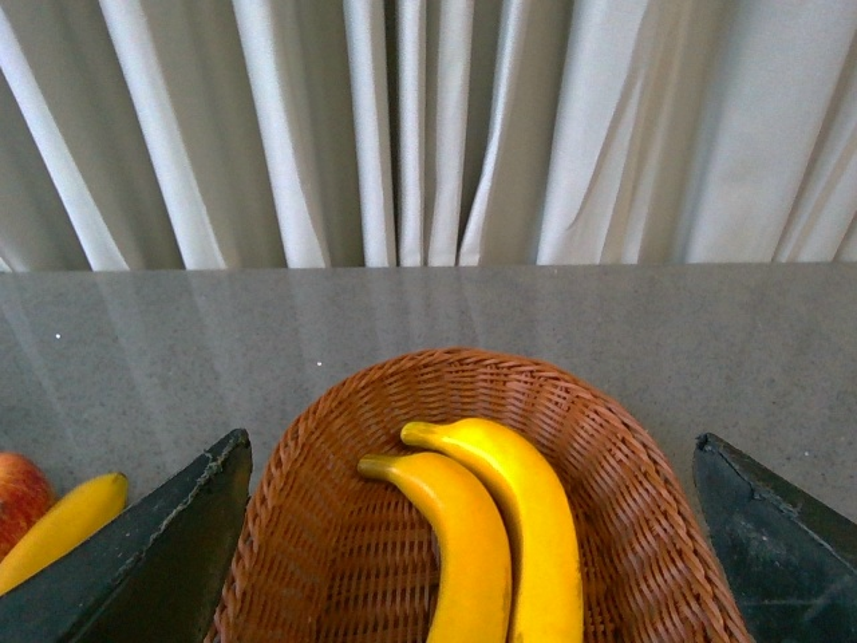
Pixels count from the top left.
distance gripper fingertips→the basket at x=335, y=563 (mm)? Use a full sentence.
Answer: Measured at the fingertips, my distance to the basket is 259 mm.
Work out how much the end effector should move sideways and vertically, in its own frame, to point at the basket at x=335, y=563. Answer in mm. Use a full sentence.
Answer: The sideways and vertical offset from the gripper's axis to the basket at x=335, y=563 is 65 mm to the left and 214 mm down.
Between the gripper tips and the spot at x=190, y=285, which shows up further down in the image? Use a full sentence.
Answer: The gripper tips are further down in the image.
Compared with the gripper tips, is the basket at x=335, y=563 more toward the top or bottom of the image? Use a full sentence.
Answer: The basket at x=335, y=563 is closer to the bottom edge than the gripper tips.
